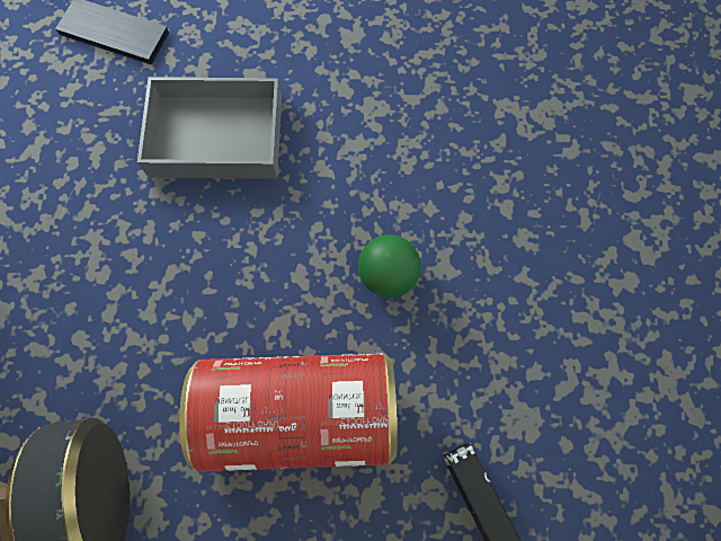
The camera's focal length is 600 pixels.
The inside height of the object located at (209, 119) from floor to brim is 22 mm.
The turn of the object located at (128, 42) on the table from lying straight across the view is 20 degrees.
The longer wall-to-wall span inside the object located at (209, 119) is 92 mm.
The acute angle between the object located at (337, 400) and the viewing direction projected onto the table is 87 degrees.
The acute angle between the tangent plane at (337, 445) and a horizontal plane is 42 degrees.
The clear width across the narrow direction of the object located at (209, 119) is 66 mm.
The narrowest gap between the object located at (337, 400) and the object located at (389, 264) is 41 mm.
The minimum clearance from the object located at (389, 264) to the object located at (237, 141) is 90 mm.
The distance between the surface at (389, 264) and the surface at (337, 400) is 96 mm.
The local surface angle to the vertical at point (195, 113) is 90 degrees.
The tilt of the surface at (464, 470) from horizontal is 0 degrees.
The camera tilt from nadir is 17 degrees.
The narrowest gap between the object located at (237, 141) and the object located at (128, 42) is 29 mm.
